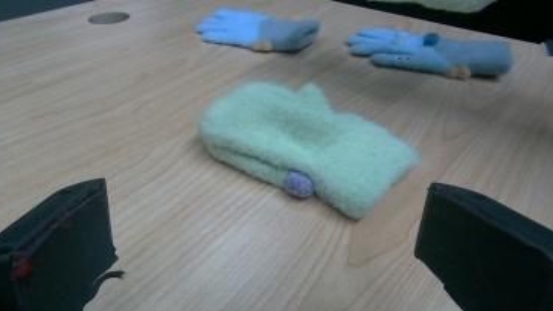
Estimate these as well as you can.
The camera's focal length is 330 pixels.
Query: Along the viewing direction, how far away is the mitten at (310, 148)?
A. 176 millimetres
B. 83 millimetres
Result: A
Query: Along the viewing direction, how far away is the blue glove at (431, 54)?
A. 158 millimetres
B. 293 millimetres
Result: B
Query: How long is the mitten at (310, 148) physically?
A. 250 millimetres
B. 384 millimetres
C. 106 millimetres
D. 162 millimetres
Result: C
